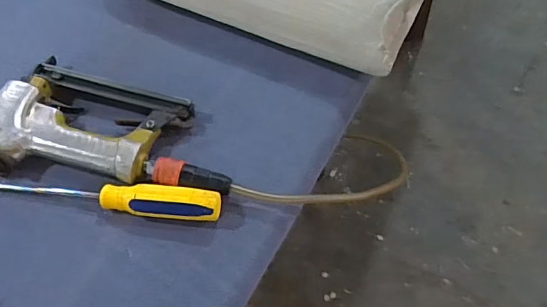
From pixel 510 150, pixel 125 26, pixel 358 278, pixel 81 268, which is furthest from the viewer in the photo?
pixel 510 150

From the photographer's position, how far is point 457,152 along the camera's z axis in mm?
1306

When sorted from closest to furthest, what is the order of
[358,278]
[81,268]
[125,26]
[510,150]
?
[81,268]
[125,26]
[358,278]
[510,150]

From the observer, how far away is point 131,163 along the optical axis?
1.386 feet

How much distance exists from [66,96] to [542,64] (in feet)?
4.480

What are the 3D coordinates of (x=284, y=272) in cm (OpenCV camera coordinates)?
(2.9, 31.9, 122.6)

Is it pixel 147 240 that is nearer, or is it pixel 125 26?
pixel 147 240

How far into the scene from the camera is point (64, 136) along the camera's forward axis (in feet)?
1.425

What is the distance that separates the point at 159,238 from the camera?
420mm

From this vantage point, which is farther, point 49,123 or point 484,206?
point 484,206

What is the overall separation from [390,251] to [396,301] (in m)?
0.122

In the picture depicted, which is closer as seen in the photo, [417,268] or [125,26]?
[125,26]

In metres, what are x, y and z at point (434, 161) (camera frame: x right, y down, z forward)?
(0.437, 0.020, 1.248)

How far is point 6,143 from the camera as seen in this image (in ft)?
1.380

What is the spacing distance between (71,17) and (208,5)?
176 mm

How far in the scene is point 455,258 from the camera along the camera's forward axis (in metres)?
1.137

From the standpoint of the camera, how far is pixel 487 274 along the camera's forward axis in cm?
111.4

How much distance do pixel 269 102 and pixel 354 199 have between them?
13.6 centimetres

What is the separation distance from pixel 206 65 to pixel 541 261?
1.056 meters

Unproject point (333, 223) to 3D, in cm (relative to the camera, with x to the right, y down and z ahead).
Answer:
(15.3, 18.1, 117.8)

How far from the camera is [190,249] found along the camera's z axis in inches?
16.52

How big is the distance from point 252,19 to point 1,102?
0.902ft

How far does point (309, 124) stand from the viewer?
1.565 feet
